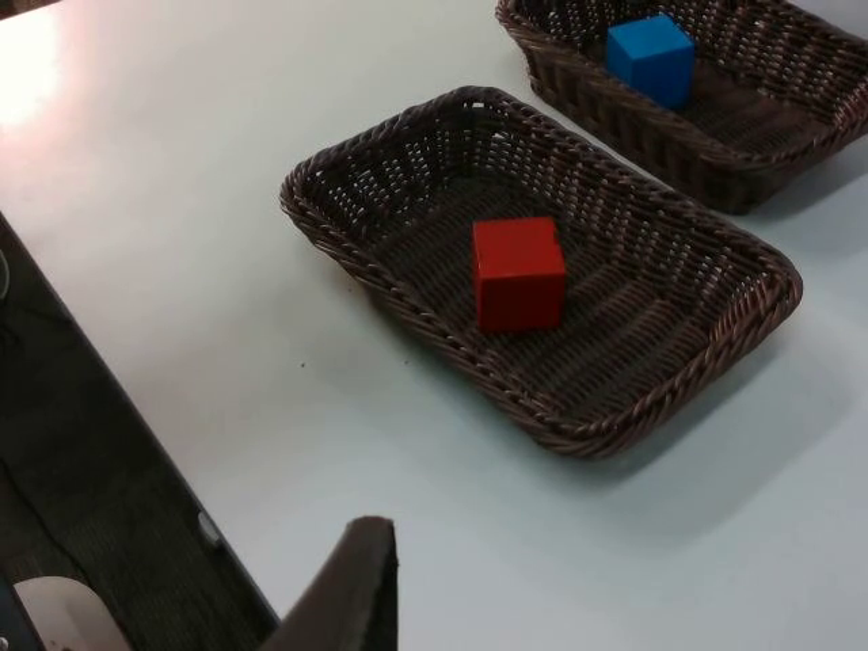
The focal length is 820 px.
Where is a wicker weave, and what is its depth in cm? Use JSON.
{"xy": [673, 292], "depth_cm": 52.5}
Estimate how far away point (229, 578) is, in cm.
126.4
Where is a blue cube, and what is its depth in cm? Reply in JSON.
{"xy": [648, 53], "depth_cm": 62.1}
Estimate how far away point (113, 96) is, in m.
0.73
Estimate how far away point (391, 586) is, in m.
0.10
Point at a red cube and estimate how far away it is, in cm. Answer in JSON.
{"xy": [520, 270], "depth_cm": 47.9}
